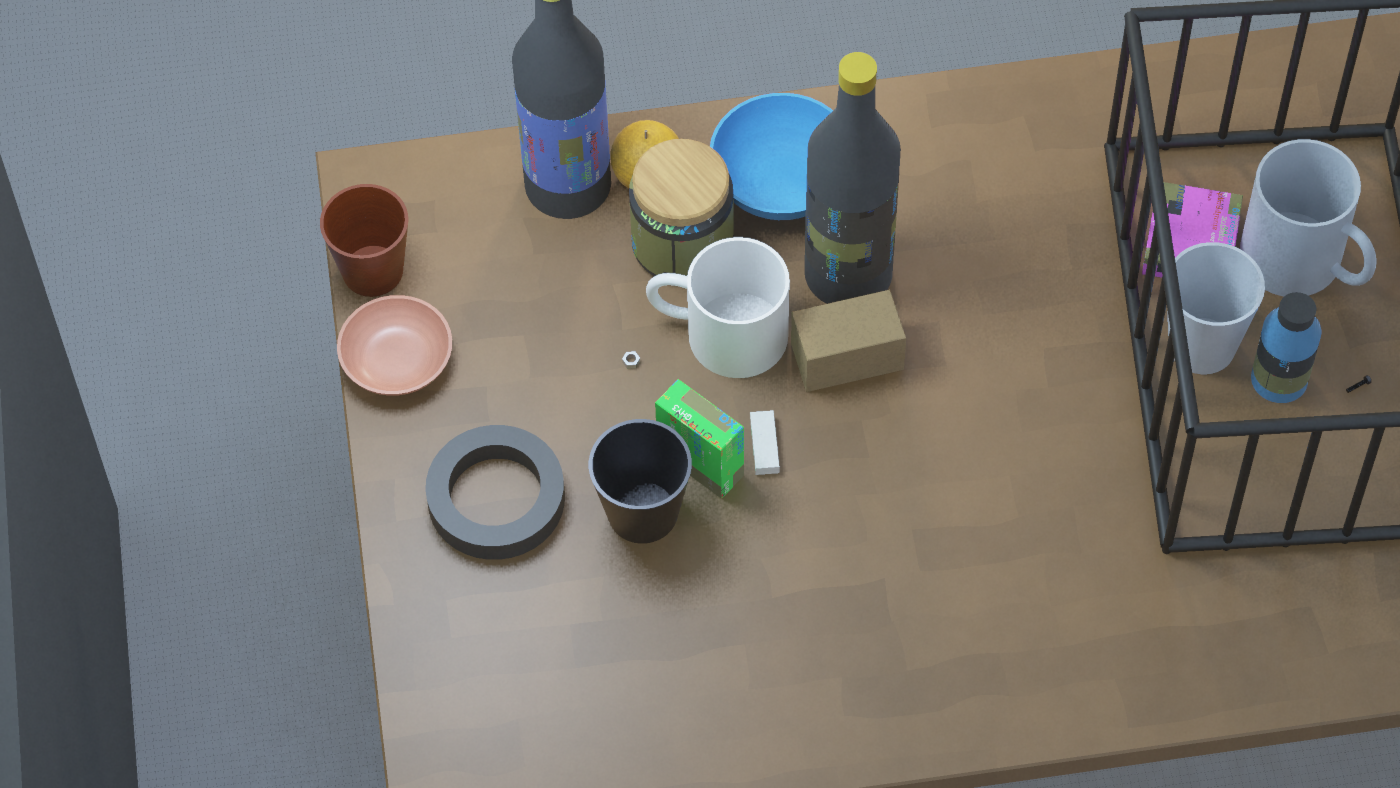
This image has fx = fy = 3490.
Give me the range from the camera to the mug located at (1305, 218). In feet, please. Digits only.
9.9

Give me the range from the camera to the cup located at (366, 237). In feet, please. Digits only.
9.9

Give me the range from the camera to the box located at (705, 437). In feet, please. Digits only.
9.3

